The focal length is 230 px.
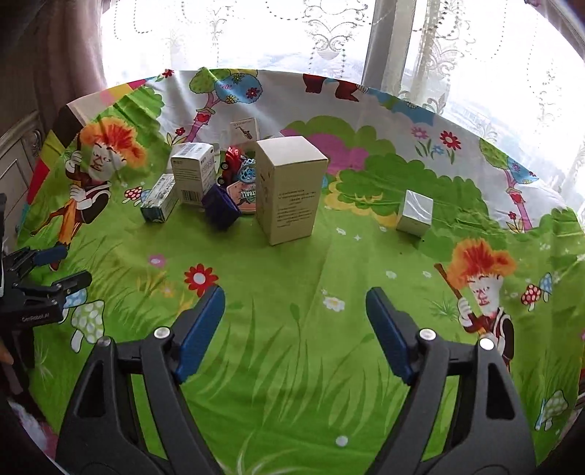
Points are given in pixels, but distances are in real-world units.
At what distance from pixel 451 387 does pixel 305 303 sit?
0.174 meters

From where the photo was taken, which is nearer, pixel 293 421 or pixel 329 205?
pixel 293 421

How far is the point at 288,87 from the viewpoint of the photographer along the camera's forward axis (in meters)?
0.347

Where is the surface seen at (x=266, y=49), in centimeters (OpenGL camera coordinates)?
(-5.8, 35.9, -34.5)

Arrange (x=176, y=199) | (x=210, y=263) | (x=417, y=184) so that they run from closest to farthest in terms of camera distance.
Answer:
(x=210, y=263) → (x=176, y=199) → (x=417, y=184)

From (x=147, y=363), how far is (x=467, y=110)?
51.4 cm

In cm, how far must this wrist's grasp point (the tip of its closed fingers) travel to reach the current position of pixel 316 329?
7.2

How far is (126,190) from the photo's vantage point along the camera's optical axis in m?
0.276

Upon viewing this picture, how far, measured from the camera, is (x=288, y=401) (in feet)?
0.433

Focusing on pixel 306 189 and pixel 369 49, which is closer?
pixel 306 189

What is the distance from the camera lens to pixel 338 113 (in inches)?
13.29

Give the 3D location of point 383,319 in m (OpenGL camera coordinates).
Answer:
(0.038, -0.040, -0.086)

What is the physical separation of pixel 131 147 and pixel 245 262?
0.280 meters

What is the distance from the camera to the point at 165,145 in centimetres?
31.9

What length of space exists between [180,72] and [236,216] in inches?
15.79

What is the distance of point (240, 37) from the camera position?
33.1cm

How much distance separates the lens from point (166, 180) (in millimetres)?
262

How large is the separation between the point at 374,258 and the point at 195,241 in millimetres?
198

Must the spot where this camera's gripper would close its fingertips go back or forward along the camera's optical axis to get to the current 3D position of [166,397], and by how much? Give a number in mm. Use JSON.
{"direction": "back", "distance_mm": 88}

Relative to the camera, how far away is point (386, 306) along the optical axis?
0.090 metres

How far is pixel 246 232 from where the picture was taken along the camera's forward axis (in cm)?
24.7

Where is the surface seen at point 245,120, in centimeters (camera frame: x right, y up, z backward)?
(-7.5, 16.0, -30.4)

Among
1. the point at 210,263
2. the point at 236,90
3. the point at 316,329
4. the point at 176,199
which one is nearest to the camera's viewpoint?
the point at 316,329

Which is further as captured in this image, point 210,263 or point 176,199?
point 176,199

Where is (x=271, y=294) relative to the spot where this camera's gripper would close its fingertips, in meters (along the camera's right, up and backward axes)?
(-0.023, -0.025, -0.069)

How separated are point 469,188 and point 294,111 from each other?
32.3cm

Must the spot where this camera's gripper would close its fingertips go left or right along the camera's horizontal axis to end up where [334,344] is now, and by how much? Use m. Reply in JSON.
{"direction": "right", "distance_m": 0.032}
